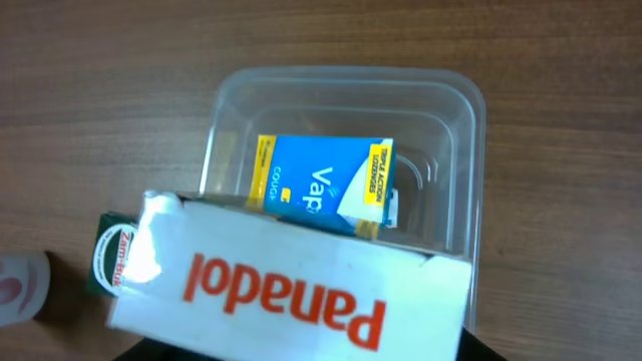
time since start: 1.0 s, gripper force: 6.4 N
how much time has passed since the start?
1.0 s
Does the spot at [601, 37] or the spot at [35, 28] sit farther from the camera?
the spot at [35, 28]
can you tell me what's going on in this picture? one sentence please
a white panadol box is up close to the camera above a clear tub with a blue lozenge box in it, on a brown wood-look table with a small green zam-buk box and a white rounded item off to the left.
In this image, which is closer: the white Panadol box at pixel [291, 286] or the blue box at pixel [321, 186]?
the white Panadol box
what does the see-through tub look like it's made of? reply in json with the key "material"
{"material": "plastic"}
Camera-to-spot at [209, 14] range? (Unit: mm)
304 millimeters
